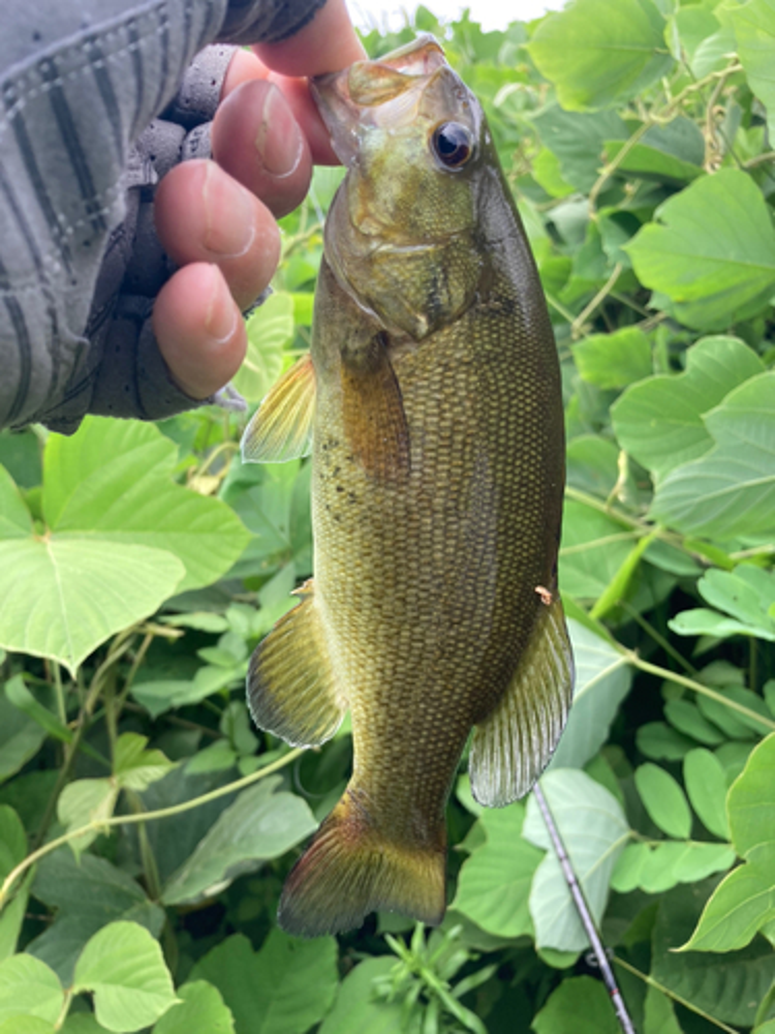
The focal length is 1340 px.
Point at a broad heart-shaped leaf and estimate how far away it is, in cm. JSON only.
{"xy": [137, 499], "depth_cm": 42.9}
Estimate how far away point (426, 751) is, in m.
0.33
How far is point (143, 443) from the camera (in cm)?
42.8
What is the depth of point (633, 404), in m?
0.47
